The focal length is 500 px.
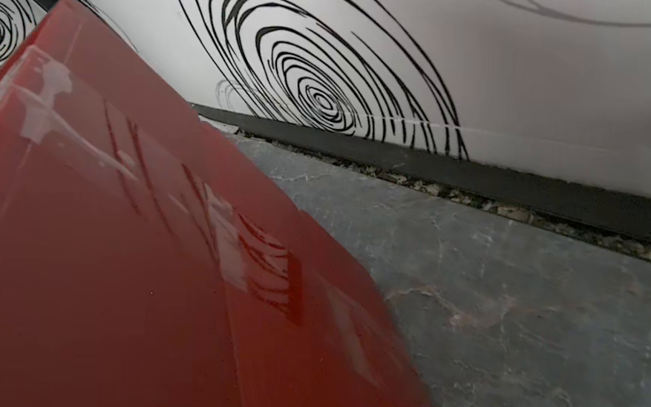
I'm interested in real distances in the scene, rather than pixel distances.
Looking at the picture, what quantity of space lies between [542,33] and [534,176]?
4.03 inches

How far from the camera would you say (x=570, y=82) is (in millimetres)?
250

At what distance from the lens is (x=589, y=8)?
213 millimetres

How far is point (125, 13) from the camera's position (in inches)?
23.98

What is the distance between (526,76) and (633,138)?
0.188 feet

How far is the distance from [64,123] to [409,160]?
0.294m

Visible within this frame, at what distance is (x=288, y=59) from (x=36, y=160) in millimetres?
338

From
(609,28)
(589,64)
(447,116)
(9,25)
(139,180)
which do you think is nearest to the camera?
(139,180)

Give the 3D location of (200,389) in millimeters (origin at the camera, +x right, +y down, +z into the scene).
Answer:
(-28, 38, 113)

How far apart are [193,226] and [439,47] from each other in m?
0.199

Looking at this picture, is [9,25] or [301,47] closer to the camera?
[301,47]

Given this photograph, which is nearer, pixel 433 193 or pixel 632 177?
pixel 632 177

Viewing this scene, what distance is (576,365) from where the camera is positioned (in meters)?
0.230

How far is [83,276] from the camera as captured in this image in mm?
102

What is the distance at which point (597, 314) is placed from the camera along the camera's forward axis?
0.236 m

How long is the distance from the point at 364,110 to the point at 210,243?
0.902 feet

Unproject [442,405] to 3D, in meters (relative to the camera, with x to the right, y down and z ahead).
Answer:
(0.056, 0.091, 0.257)

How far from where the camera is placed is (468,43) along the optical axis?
274 millimetres

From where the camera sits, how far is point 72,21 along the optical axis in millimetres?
166

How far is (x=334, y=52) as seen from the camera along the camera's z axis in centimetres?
37.0

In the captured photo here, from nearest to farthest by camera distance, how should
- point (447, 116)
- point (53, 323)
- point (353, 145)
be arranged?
point (53, 323) < point (447, 116) < point (353, 145)

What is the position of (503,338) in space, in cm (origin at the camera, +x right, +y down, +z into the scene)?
(8.6, 6.0, 25.5)

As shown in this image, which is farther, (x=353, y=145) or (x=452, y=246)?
(x=353, y=145)
